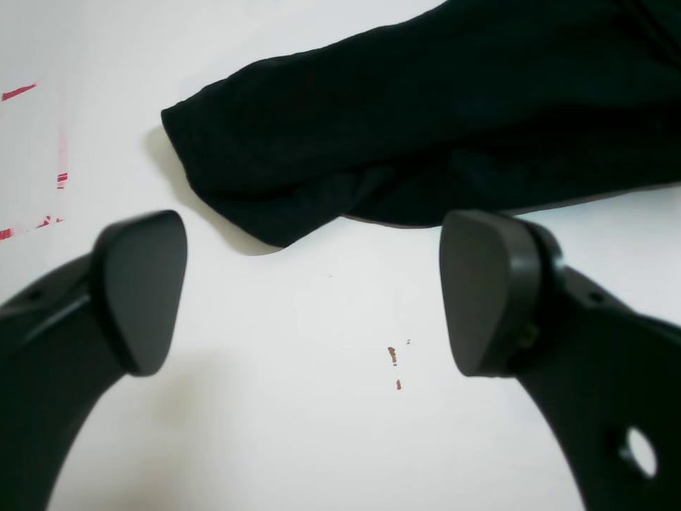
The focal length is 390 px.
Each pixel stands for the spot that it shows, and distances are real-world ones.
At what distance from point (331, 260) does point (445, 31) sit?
0.158 meters

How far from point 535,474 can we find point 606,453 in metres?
0.148

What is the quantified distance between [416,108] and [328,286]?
0.394 ft

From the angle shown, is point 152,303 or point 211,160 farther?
point 211,160

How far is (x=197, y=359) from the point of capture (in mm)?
236

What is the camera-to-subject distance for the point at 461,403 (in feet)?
0.662

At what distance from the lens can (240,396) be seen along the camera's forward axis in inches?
8.84

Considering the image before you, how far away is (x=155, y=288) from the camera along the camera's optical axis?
3.37 inches

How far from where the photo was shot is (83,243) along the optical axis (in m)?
0.281

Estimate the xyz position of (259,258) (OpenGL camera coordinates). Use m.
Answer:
(-0.053, -0.002, -0.250)

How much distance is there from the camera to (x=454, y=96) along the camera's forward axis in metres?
0.233

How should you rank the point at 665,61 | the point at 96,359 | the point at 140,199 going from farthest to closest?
the point at 140,199, the point at 665,61, the point at 96,359

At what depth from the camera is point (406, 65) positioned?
242mm

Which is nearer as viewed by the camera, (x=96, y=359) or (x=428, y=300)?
(x=96, y=359)

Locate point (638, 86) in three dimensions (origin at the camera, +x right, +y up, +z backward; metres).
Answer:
(0.161, 0.091, -0.215)

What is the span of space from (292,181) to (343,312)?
88 mm

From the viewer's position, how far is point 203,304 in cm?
24.6

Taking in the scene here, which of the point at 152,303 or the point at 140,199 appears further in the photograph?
the point at 140,199

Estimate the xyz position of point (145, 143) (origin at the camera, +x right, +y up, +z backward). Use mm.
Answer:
(-155, 89, -300)

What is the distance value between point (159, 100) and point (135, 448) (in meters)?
0.260

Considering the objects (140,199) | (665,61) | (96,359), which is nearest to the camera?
(96,359)

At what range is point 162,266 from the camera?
0.291 feet

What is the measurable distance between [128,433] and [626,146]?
33.4cm
